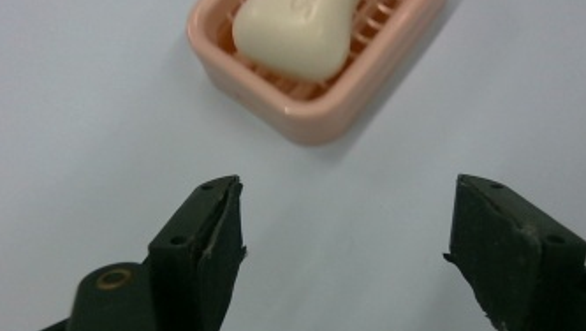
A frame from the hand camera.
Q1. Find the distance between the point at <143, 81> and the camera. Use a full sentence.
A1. The camera is separated from the point at <143, 81> by 21.0 centimetres.

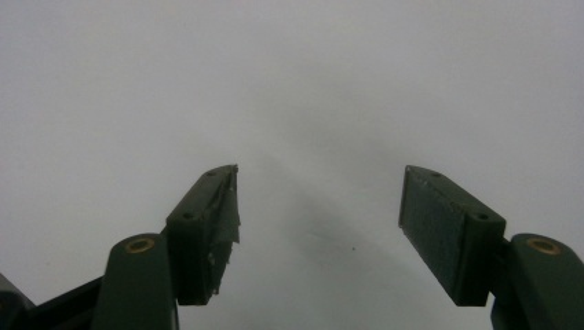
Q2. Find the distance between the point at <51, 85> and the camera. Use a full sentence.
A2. The camera is separated from the point at <51, 85> by 15.5 centimetres.

